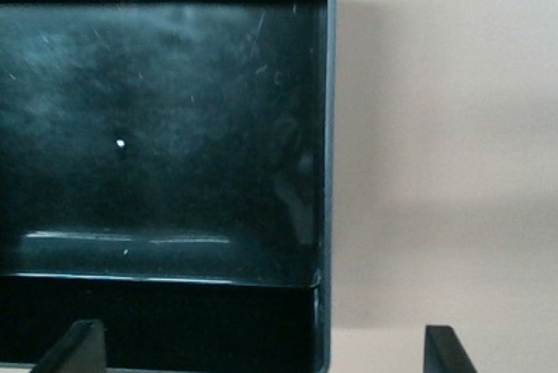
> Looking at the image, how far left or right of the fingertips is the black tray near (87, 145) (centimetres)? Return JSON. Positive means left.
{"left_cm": 14.8}
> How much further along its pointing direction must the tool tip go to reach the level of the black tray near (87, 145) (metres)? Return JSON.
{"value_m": 0.245}
